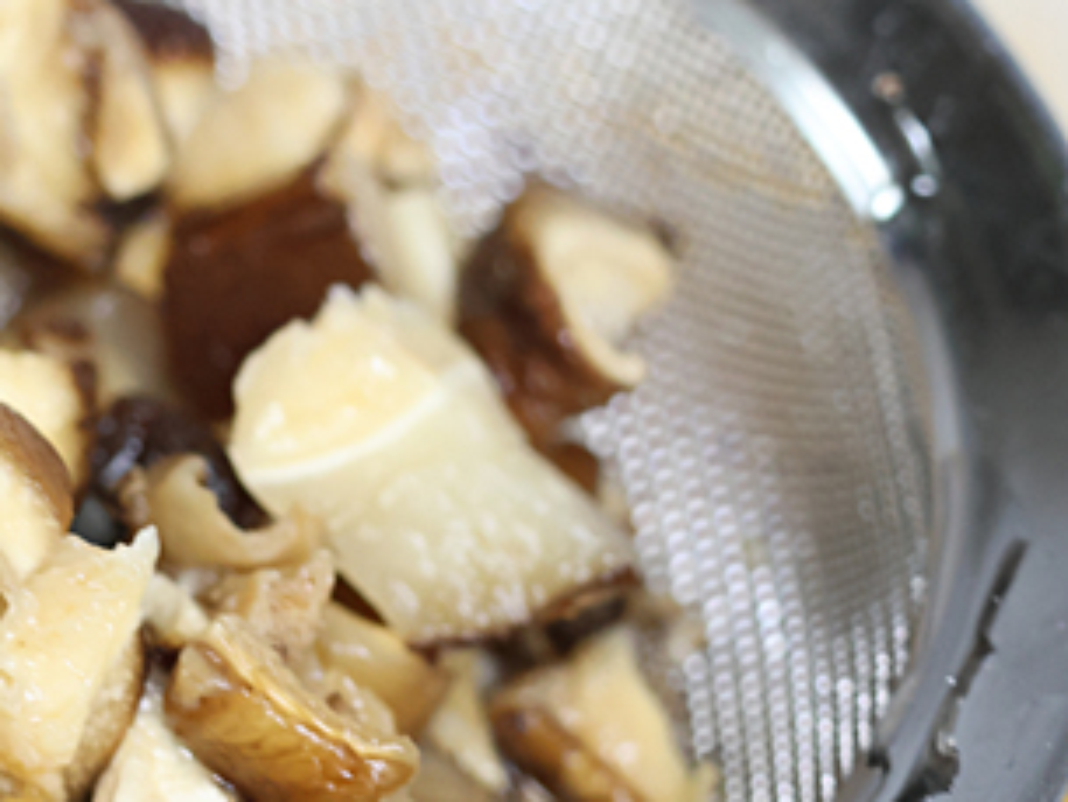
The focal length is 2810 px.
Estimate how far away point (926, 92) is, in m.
0.25
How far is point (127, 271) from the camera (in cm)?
24.1
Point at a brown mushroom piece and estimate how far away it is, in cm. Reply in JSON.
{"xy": [414, 474], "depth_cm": 21.5}
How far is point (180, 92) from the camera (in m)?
0.25
